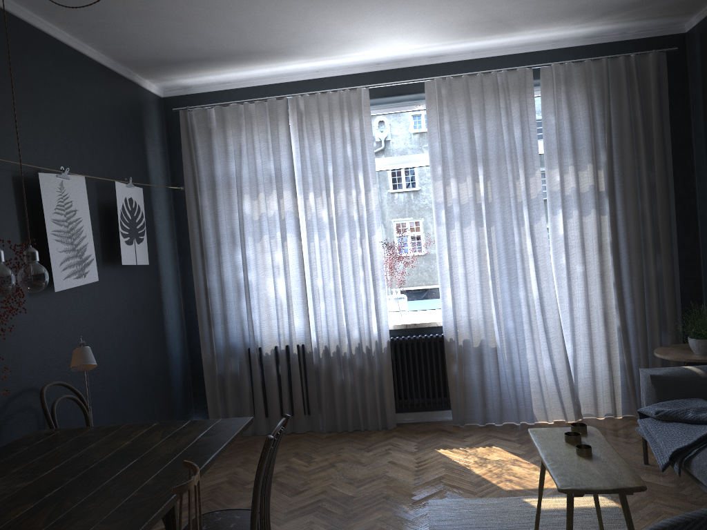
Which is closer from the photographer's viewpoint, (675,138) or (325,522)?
(325,522)

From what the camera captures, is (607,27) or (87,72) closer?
(87,72)

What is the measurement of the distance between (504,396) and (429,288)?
1102mm

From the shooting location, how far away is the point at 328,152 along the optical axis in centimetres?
497

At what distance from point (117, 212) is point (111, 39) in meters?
1.16

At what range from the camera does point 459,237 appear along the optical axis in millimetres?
4883

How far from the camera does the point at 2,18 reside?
3286 mm

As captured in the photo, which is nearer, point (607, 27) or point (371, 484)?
point (371, 484)

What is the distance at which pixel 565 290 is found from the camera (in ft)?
15.8

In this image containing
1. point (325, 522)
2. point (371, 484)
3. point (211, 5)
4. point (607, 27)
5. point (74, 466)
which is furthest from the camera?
point (607, 27)

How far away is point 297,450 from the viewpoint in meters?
4.66

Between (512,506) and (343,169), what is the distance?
2830 millimetres

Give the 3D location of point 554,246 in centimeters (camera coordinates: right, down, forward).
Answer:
(157, -22, 479)

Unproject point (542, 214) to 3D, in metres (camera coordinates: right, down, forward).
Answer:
(1.48, -0.47, 4.79)

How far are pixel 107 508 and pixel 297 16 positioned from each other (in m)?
3.12

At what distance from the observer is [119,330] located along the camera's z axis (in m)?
4.23

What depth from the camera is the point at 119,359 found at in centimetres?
421

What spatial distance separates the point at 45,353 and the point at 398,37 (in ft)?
10.4

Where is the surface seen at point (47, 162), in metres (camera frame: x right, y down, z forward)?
(-1.79, -0.66, 3.58)

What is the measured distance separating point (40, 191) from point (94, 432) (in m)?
1.46

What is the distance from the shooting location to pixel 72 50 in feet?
12.9

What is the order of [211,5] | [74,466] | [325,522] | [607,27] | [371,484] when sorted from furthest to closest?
[607,27]
[371,484]
[211,5]
[325,522]
[74,466]

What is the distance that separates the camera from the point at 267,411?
5163 mm
